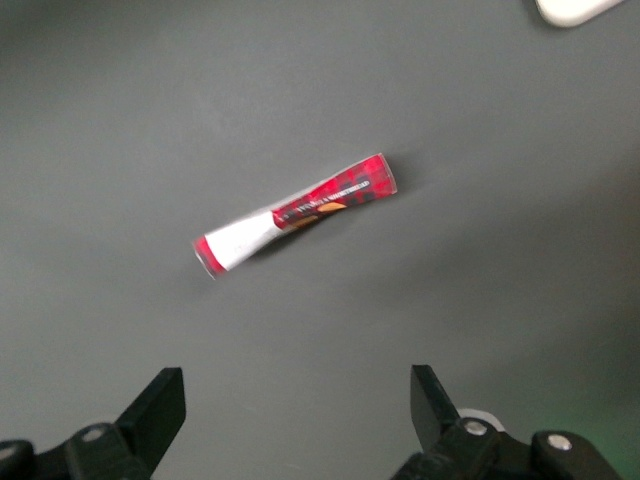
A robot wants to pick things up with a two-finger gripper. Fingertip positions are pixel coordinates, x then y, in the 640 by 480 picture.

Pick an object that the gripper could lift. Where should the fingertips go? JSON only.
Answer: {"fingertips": [[283, 192], [304, 234]]}

